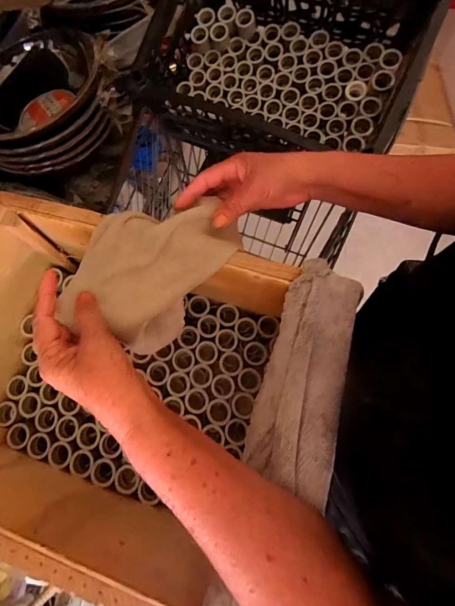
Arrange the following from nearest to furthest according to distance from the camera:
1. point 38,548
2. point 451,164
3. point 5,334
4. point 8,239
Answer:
1. point 38,548
2. point 451,164
3. point 8,239
4. point 5,334

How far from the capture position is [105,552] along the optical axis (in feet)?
1.120

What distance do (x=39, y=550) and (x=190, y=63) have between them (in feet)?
2.427

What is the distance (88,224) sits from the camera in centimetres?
37.5

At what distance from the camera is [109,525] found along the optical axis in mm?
394

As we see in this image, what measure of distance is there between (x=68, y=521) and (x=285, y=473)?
21.6cm

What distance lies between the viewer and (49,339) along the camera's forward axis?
0.935 ft

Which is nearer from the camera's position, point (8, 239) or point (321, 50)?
point (8, 239)

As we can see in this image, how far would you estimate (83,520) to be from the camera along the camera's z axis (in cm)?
38.1

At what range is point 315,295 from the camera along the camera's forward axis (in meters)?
0.351

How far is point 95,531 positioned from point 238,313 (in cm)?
29.9

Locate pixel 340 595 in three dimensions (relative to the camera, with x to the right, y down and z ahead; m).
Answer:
(0.065, 0.172, 0.259)

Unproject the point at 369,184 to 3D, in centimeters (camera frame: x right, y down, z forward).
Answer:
(13.9, -12.4, 36.1)

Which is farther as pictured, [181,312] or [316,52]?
[316,52]

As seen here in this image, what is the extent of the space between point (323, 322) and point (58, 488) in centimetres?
35.4

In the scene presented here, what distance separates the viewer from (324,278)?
1.164ft

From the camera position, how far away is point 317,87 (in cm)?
61.0

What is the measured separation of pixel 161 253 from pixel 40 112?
0.801 m

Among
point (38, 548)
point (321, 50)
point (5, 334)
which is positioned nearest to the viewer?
point (38, 548)

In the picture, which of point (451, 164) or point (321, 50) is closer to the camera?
point (451, 164)

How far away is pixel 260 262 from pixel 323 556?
228 millimetres

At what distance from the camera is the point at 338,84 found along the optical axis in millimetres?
594

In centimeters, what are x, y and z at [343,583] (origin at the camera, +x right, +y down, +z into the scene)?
(6.9, 16.9, 26.6)
